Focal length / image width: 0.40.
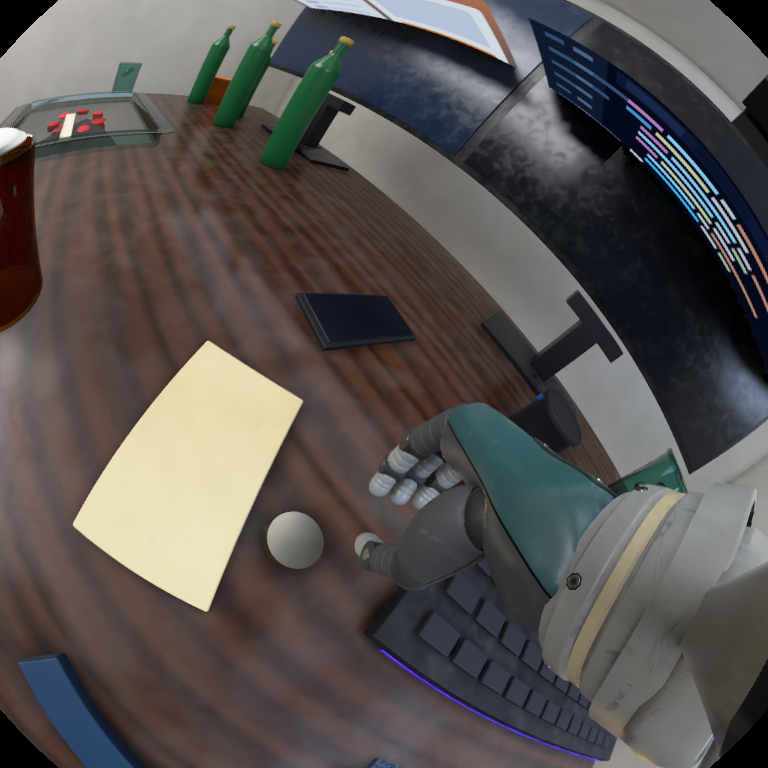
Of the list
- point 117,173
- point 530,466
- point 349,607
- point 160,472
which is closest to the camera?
point 530,466

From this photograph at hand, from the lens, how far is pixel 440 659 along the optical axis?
0.602ft

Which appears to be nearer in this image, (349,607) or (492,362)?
(349,607)

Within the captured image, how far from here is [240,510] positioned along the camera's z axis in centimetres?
19.0

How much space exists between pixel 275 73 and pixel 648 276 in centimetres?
267.5

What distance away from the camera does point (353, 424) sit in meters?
0.307

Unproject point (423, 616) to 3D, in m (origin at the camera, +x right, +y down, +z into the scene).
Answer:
(0.034, 0.198, 0.204)

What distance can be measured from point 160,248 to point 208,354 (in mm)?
184

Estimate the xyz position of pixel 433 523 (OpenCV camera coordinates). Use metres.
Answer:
(0.017, 0.047, 0.093)

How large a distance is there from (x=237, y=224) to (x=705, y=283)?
0.921 meters

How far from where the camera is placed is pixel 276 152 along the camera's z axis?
53.1cm

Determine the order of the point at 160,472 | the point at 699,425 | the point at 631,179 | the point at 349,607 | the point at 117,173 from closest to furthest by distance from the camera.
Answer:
1. the point at 160,472
2. the point at 349,607
3. the point at 117,173
4. the point at 631,179
5. the point at 699,425

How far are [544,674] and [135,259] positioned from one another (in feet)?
2.245

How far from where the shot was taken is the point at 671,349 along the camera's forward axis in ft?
1.524

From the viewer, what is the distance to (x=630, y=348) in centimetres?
53.4

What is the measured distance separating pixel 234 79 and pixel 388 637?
1194 millimetres

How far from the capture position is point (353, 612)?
0.195 m

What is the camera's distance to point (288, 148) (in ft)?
1.749

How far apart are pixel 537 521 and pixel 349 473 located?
0.224 meters

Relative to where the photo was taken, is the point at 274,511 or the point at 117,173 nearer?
the point at 274,511

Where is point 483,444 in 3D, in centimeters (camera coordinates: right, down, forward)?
(3.6, 2.2, 10.3)

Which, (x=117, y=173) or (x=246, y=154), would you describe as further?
(x=246, y=154)

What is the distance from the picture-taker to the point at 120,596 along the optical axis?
0.109 m
